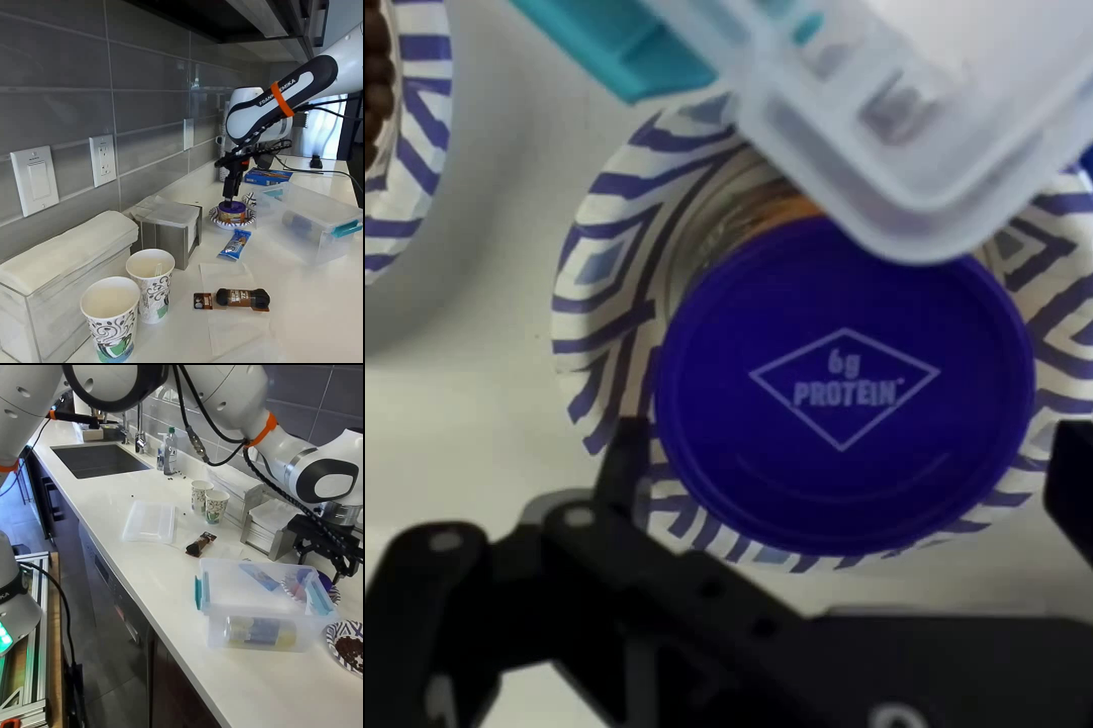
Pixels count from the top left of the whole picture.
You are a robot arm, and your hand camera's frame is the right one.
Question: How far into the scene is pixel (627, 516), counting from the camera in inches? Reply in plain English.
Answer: Somewhere near 4.8 in.

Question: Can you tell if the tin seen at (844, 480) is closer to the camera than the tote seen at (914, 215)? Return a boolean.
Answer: False

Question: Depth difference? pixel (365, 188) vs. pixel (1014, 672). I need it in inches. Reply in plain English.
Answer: Looks like 4.4 in.

